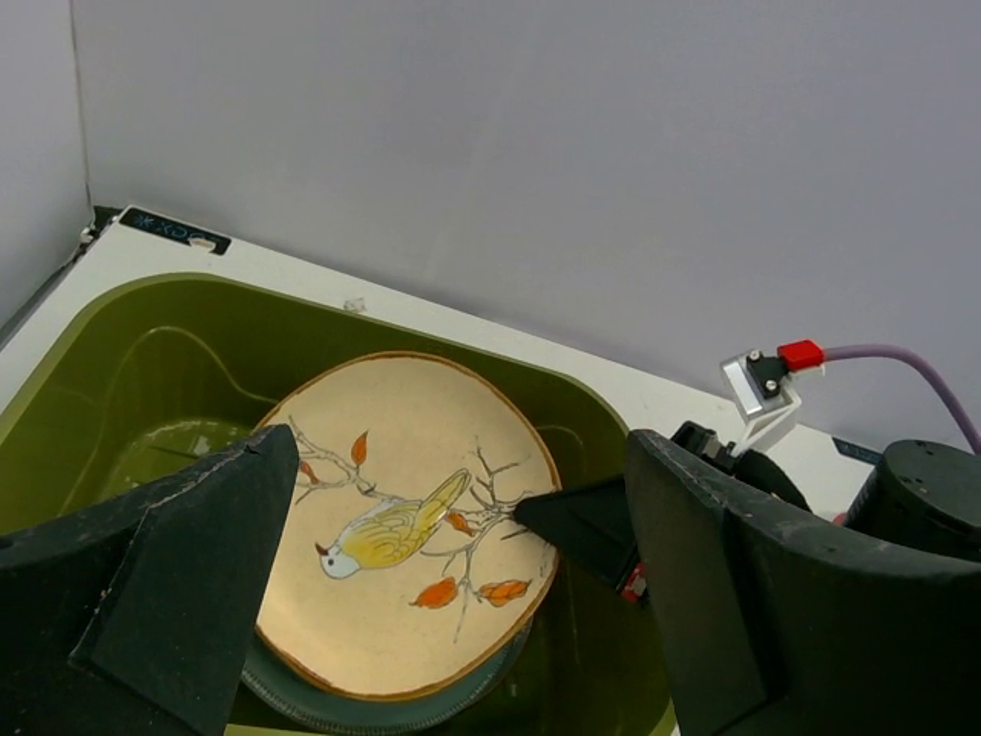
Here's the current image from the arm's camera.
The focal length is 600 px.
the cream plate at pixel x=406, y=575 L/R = left
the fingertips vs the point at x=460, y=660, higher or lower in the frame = higher
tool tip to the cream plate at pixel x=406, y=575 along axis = 53 millimetres
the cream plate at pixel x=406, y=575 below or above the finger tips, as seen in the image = below
